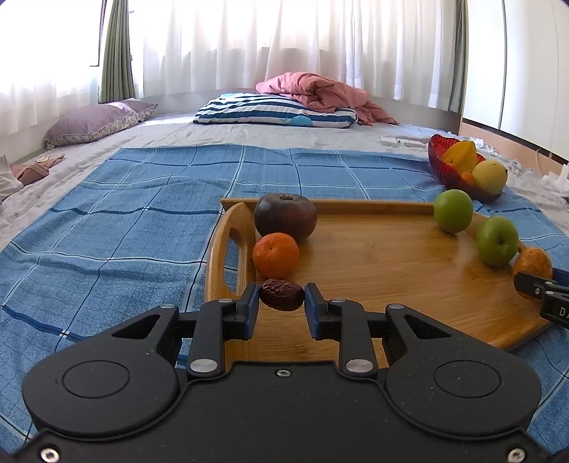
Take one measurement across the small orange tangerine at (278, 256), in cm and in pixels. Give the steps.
True size ≈ 3.9 cm
Edge pixels: (252, 256), (299, 256)
Size in pixels = 299 − 252 = 47 px
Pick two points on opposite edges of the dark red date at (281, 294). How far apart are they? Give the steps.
True size ≈ 1.7 cm
Edge pixels: (278, 310), (284, 280)
Size in pixels = √((284 − 278)² + (310 − 280)²) = 31 px
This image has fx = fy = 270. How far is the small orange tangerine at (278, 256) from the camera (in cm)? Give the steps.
Depth = focal length × true size ÷ size in pixels = 270 × 3.9 ÷ 47 = 22.4 cm
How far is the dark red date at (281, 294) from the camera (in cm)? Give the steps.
Depth = focal length × true size ÷ size in pixels = 270 × 1.7 ÷ 31 = 14.8 cm
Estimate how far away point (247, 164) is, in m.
0.49
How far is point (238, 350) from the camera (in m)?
0.14
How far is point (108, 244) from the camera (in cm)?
25.8
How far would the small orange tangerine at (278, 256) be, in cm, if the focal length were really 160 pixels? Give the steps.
Depth = focal length × true size ÷ size in pixels = 160 × 3.9 ÷ 47 = 13.3 cm
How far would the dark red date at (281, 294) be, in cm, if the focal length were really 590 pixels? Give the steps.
Depth = focal length × true size ÷ size in pixels = 590 × 1.7 ÷ 31 = 32.4 cm
